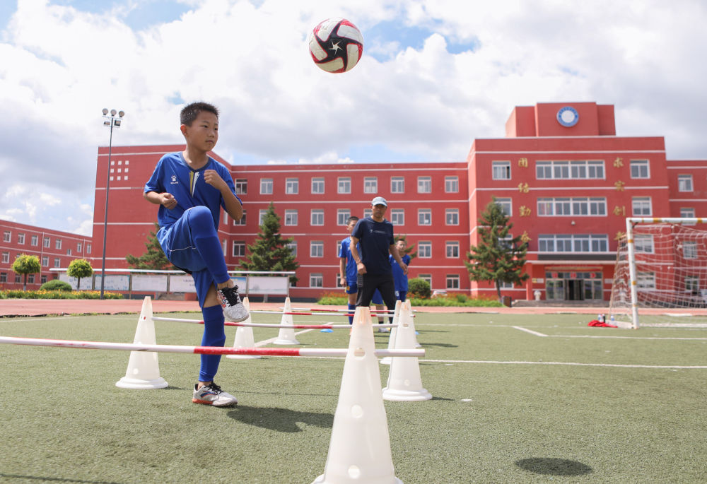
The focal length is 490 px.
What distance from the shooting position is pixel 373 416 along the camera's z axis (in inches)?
77.4

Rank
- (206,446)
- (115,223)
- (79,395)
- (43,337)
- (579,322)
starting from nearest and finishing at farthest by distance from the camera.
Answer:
(206,446) < (79,395) < (43,337) < (579,322) < (115,223)

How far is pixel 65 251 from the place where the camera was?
7912cm

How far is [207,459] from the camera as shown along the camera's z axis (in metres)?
2.17

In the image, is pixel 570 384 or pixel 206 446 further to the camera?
pixel 570 384

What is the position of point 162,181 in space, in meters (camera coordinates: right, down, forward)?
(-1.38, -0.44, 3.56)

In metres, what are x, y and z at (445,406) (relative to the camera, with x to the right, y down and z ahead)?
(0.61, 1.10, 3.29)

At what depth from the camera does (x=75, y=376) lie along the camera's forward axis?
13.2ft

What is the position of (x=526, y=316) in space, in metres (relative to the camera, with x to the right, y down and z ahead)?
(6.35, 2.75, 18.06)

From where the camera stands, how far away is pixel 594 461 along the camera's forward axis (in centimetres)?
224

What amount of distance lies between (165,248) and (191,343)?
13.2 ft

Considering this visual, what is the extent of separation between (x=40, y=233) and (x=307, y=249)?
48897mm

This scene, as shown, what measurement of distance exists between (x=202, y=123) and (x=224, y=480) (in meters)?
2.45

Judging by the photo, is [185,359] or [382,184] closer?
[185,359]

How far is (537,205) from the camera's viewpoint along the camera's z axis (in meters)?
42.5

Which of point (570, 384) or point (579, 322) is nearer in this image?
point (570, 384)

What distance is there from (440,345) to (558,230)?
38.4m

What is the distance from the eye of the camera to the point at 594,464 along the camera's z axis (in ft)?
7.22

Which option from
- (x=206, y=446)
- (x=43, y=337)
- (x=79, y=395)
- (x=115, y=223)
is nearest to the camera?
(x=206, y=446)

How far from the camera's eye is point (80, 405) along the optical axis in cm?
308

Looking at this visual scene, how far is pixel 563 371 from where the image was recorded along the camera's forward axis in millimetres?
4887

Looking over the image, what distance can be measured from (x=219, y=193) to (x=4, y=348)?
12.6 ft

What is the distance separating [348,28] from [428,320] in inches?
378
